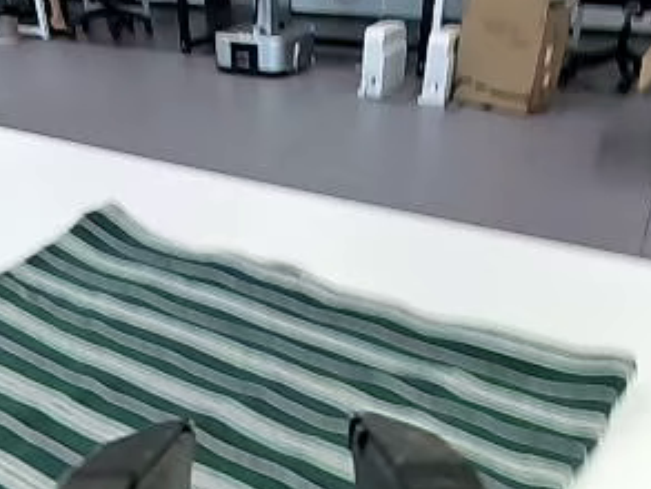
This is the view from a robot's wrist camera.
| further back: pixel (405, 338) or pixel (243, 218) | pixel (243, 218) |
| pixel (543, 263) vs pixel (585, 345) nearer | pixel (585, 345) |
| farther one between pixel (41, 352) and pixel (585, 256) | pixel (585, 256) |
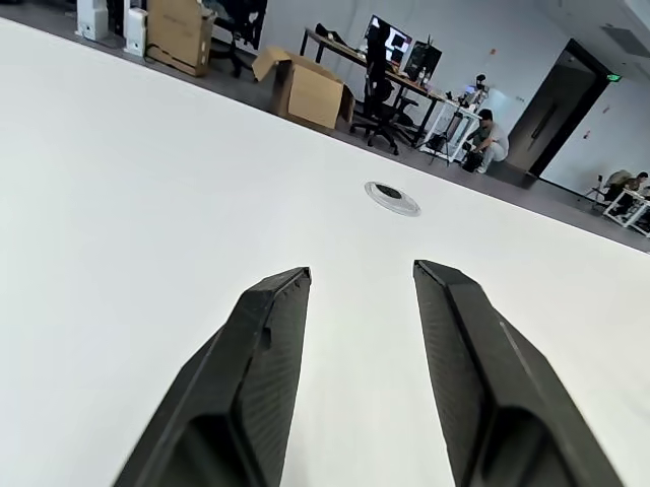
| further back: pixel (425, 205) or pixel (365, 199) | pixel (425, 205) |
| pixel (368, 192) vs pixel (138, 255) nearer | pixel (138, 255) |
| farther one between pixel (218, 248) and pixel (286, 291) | pixel (218, 248) |
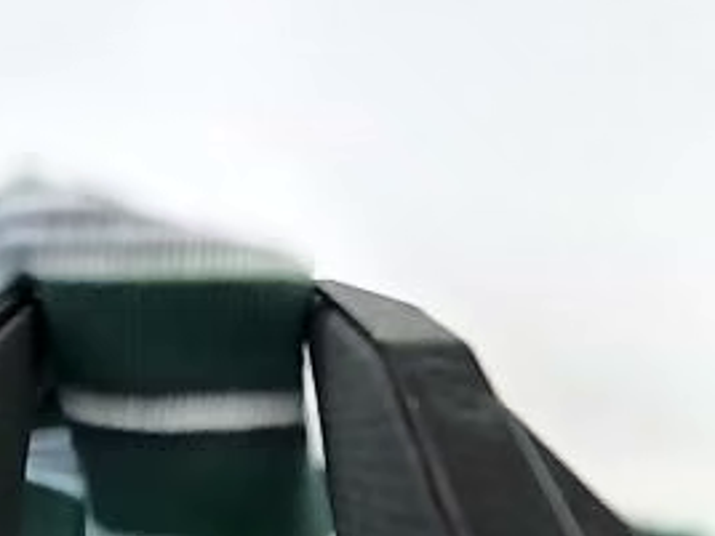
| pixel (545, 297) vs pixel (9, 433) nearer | pixel (9, 433) |
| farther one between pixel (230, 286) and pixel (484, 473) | pixel (230, 286) |
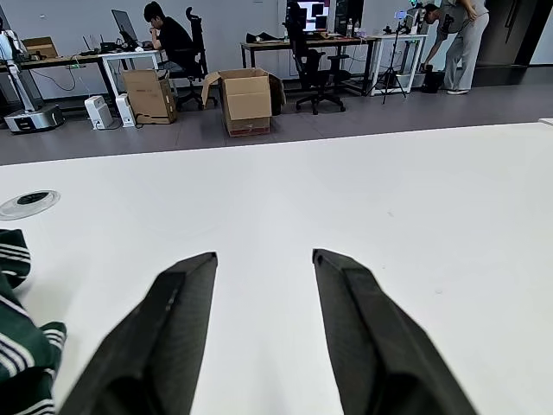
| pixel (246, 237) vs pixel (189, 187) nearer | pixel (246, 237) |
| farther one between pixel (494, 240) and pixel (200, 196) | pixel (200, 196) |
